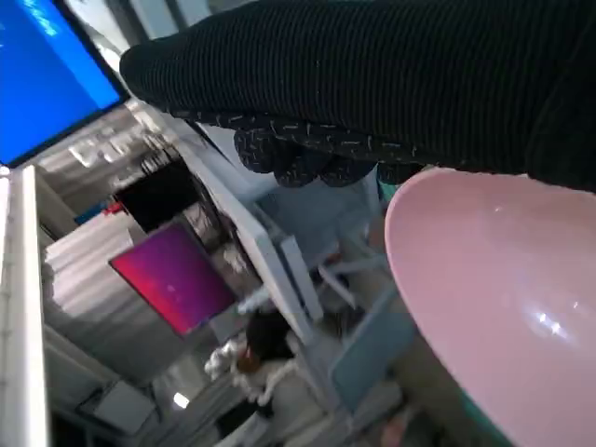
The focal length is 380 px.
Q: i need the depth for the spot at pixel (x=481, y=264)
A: 235 mm
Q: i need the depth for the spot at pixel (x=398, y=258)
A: 238 mm
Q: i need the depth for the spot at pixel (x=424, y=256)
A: 236 mm
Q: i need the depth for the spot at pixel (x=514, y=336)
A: 237 mm
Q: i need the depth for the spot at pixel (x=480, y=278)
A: 239 mm
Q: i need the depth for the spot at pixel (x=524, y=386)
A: 230 mm
